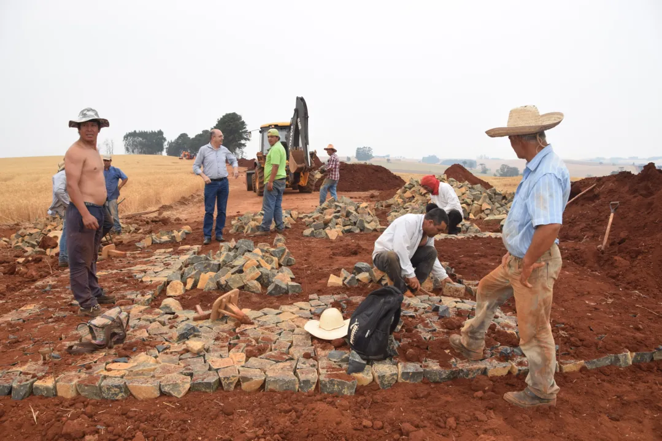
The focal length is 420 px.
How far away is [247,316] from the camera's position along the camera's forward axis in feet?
13.8

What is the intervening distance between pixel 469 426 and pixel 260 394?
142 cm

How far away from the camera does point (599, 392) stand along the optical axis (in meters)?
3.06

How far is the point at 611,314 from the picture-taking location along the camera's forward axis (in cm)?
445

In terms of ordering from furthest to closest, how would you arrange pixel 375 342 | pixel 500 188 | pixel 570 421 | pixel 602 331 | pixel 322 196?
1. pixel 500 188
2. pixel 322 196
3. pixel 602 331
4. pixel 375 342
5. pixel 570 421

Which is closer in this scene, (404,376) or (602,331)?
(404,376)

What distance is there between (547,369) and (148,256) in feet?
20.5

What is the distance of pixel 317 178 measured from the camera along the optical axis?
20781 millimetres

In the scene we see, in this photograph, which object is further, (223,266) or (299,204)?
(299,204)

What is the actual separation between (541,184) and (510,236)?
0.44 metres

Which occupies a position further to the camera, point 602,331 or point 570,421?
point 602,331

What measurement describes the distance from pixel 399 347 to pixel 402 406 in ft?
2.35

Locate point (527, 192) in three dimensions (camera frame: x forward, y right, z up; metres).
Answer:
(2.61, 1.21, 0.18)

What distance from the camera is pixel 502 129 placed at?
276 cm

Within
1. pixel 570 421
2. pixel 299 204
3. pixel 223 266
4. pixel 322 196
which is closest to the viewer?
pixel 570 421

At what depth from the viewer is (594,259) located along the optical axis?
6551mm

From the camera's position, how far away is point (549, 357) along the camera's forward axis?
2.69m

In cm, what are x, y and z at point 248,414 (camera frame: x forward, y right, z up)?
(280, -54, -128)

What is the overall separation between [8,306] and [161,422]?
335 cm

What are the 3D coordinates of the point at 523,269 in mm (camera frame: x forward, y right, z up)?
(2592, 1175, -298)

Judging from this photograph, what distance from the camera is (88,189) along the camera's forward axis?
421 cm

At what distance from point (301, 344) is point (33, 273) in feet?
16.2

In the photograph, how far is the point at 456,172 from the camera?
57.3 feet
